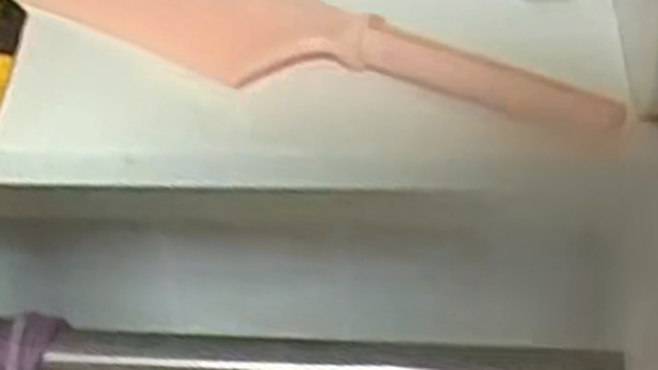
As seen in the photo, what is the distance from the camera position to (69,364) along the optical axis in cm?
38.0

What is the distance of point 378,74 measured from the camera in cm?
32.2

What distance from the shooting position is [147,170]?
31.0 cm

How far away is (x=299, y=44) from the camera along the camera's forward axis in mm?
325

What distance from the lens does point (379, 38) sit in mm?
317

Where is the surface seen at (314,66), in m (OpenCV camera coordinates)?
(-0.004, -0.033, 0.327)

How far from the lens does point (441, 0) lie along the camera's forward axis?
397 mm

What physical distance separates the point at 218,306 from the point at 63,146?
0.206 meters

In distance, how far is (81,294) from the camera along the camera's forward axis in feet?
1.647

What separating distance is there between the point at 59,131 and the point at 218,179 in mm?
45

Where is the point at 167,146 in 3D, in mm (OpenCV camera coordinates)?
(-43, -10, 309)

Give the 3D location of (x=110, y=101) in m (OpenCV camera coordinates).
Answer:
(-0.061, -0.023, 0.324)

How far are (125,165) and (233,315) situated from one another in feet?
0.672

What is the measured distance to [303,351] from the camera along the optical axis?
0.374 m

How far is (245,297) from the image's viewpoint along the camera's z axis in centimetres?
50.1
